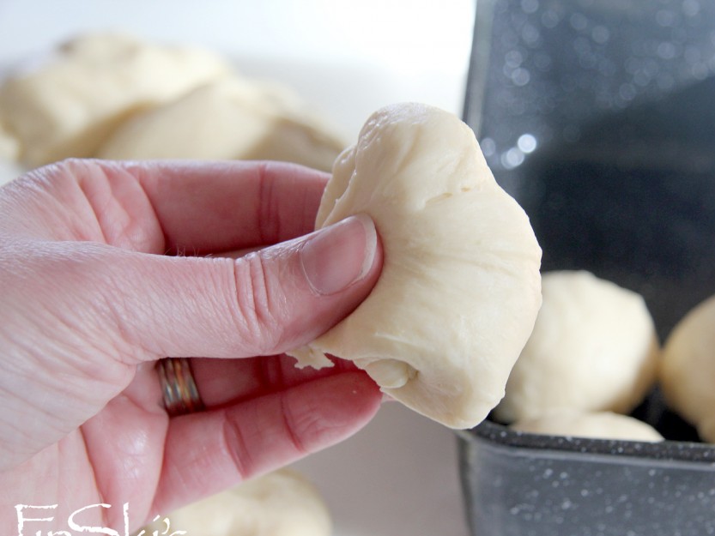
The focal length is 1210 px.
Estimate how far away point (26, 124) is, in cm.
37.4
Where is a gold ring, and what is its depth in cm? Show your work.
Location: (178, 387)
Edges: (168, 358), (188, 413)
Span in pixels = √((188 - 168)² + (413 - 358)²) = 59 px
Real span ≈ 1.4 cm
Depth = focal length · real span / span in pixels = 1210 · 1.4 / 59 = 28.7 cm
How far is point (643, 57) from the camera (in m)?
0.374
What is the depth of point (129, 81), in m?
0.380
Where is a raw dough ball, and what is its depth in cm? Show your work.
Location: (433, 267)
Edges: (409, 104), (454, 425)
Span in pixels = √((454 - 409)² + (425 - 104)²) = 324 px
Real span ≈ 6.0 cm
Depth = focal length · real span / span in pixels = 1210 · 6.0 / 324 = 22.4 cm
